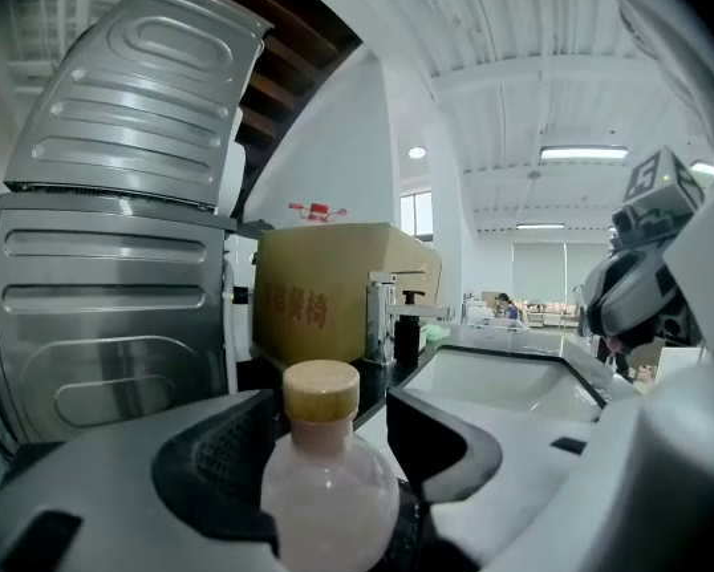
i need the depth for pixel (162,279)

roughly 0.284 m

i need the depth for pixel (481,365)

roughly 0.432 m

i need the depth for pixel (211,288)

roughly 0.371 m

i need the depth for pixel (365,243)

roughly 0.461 m

i need the depth for pixel (514,289)

roughly 4.669 m

i need the depth for pixel (247,171)

roughly 1.574 m

